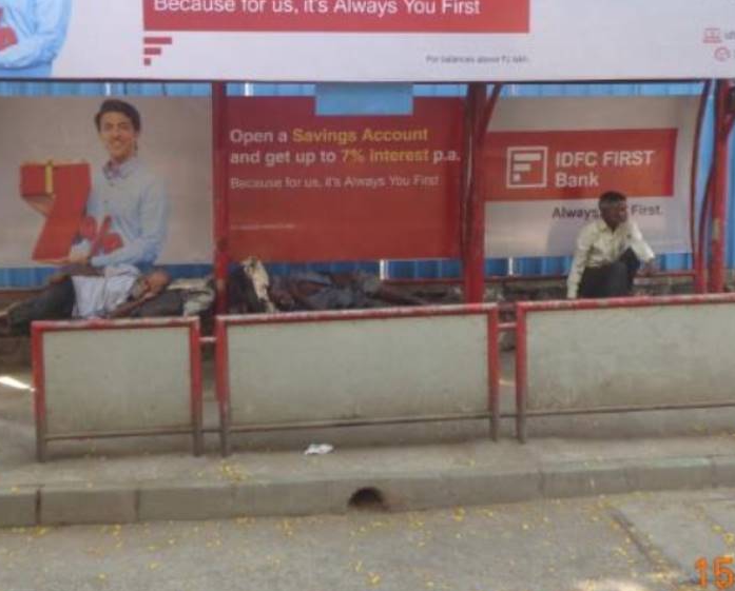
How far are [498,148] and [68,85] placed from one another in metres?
3.59

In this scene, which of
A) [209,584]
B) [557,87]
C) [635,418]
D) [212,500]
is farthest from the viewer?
[557,87]

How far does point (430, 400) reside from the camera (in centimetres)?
523

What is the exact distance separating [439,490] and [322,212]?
275cm

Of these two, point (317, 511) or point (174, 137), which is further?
point (174, 137)

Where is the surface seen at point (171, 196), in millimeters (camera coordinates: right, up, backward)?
(-1560, 789, -6581)

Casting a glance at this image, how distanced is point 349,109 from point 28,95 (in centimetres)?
277

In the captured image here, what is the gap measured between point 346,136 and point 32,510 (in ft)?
12.0

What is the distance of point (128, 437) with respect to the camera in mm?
5075

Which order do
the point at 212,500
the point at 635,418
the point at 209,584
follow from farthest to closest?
the point at 635,418
the point at 212,500
the point at 209,584

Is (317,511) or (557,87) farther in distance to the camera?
(557,87)

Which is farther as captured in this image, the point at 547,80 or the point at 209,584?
the point at 547,80

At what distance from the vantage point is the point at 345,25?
5.12 m

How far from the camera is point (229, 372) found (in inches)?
197

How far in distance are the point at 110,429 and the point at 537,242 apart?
3.95m

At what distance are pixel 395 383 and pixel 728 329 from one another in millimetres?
2142

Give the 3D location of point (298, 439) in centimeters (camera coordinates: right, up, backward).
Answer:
(-43, -89, -525)

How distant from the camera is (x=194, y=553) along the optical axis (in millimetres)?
4258

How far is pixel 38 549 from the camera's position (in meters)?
4.30

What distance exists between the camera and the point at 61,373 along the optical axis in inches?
192

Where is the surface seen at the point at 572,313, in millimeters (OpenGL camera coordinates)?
(1267, -105, -5292)

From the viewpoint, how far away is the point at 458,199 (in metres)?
6.91

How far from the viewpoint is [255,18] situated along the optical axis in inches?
197
